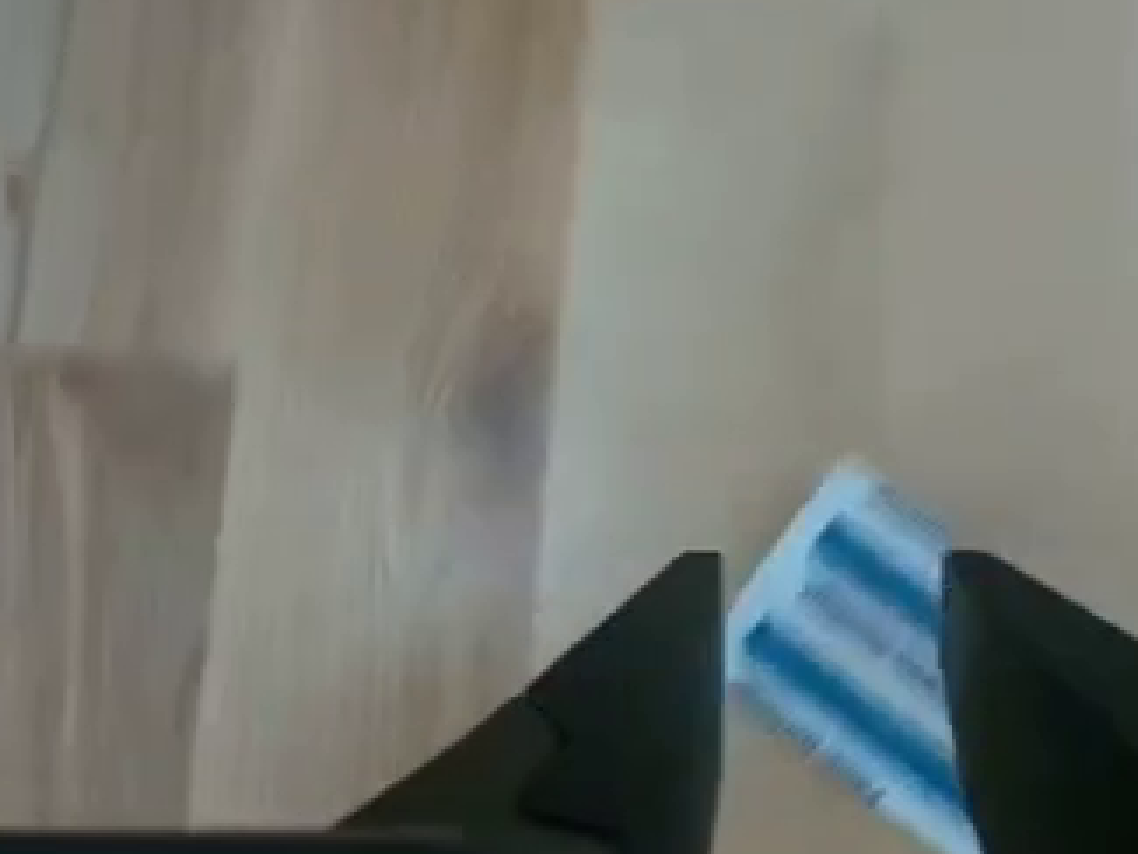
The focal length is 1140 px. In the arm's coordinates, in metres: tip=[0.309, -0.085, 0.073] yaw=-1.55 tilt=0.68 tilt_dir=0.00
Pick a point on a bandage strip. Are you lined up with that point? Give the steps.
Bandage strip: at (842, 659)
Where the gripper would land, going straight down: (811, 658)
Gap right in the picture ≈ 0.004 m
Gap up in the picture ≈ 0.000 m
Picture right, in the arm's axes = (cos(yaw), sin(yaw)) = (cos(-1.55), sin(-1.55)) = (0.021, -1.000)
Picture up, in the arm's axes = (-sin(yaw), cos(yaw)) = (1.000, 0.021)
Move = gap right * picture right + gap up * picture up = 0.004 * (0.021, -1.000) + 0.000 * (1.000, 0.021) = (0.000, -0.004) m
Target = tip + move = (0.309, -0.085) + (0.000, -0.004) = (0.309, -0.089) m
Length of the move = sqrt(0.000^2 + (-0.004)^2) = 0.004 m
Lined up (within 0.02 m)? 0.004 < 0.02, so yes
